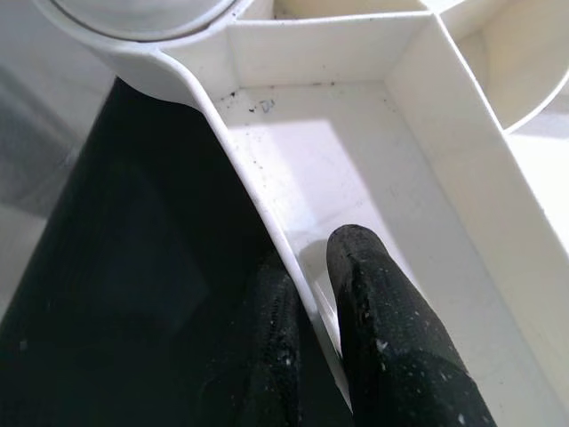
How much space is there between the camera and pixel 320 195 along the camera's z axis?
121 mm

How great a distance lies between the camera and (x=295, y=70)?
12.3 centimetres

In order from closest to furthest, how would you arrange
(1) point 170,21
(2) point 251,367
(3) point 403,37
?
(2) point 251,367, (1) point 170,21, (3) point 403,37

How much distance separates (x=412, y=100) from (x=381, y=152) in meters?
0.022

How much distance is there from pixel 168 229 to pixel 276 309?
0.061 m

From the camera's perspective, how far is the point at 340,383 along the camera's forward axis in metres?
0.079

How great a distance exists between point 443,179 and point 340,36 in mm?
62

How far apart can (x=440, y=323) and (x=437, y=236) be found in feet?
0.226

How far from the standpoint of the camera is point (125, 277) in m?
0.112

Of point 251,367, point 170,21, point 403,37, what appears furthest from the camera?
point 403,37

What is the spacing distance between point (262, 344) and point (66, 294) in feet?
0.264

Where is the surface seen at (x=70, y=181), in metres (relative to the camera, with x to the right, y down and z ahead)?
(-0.069, -0.009, 0.116)

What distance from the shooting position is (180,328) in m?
0.112

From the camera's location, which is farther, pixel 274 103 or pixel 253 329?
pixel 274 103

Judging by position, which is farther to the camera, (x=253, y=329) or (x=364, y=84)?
(x=364, y=84)

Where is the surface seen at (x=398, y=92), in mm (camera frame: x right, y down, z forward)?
(42, -43, 134)

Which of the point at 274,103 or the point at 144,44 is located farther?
the point at 274,103

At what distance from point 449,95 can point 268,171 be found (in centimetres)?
6.4

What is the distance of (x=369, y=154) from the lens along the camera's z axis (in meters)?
0.129

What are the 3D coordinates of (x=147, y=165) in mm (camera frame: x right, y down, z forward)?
(-46, -14, 120)

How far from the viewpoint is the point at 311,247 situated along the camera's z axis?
117mm

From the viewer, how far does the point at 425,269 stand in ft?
0.405

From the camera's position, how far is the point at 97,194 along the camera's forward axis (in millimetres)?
116
